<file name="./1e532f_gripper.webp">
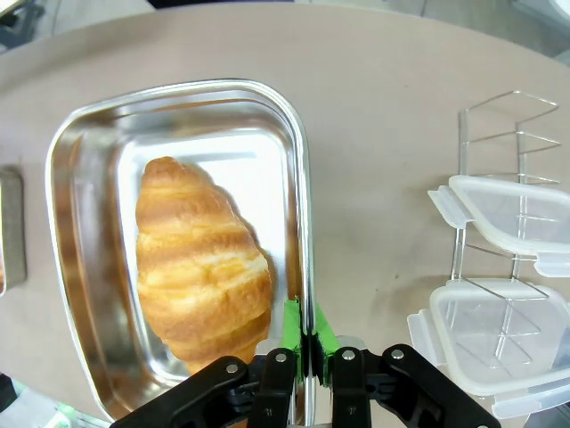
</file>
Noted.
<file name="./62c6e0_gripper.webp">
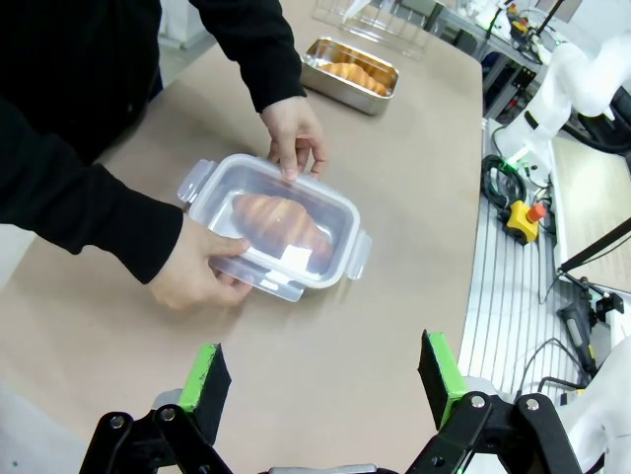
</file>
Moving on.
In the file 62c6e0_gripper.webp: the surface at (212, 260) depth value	37.5 centimeters
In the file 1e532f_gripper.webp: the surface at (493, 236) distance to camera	18.6 centimeters
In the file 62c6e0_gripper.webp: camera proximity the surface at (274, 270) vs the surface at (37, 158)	the surface at (37, 158)
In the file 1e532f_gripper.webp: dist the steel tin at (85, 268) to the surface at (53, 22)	203.3 centimeters
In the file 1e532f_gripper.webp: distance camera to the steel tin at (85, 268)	15.1 centimeters
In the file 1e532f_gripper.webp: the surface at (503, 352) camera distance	33.2 centimeters
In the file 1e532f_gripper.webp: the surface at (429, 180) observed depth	32.2 centimeters
